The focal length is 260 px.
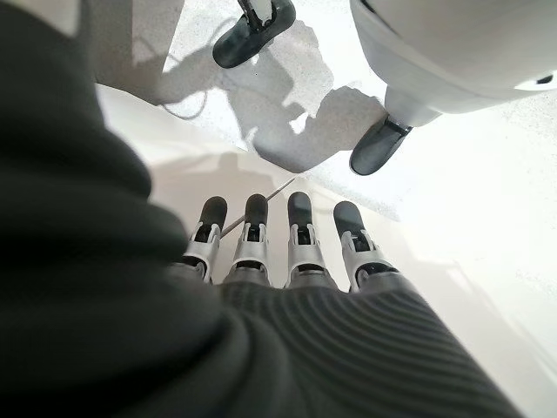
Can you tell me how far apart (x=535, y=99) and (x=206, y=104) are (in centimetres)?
62.1

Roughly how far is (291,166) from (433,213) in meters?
0.30

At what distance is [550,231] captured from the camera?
0.46 m

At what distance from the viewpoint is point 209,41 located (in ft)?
1.84

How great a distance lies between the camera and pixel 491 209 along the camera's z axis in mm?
485

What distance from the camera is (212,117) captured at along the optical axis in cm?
58.8

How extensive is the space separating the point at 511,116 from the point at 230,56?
1.747ft

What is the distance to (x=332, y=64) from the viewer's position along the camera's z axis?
512 millimetres

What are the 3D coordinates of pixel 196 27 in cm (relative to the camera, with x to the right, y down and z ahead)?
(-13.0, -39.9, 56.5)

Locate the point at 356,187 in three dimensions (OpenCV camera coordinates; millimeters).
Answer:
(210, -47, 540)

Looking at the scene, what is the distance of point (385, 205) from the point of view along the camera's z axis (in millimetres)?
533

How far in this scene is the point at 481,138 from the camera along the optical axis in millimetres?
472

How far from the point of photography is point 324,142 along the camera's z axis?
21.30 inches

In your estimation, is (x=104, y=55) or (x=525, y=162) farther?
(x=104, y=55)

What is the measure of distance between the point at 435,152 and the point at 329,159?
19.5 centimetres

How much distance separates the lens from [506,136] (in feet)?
1.51

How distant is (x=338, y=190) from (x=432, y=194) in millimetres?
176

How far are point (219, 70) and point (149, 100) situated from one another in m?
0.19

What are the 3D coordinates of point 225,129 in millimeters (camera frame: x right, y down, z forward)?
(-68, -183, 585)
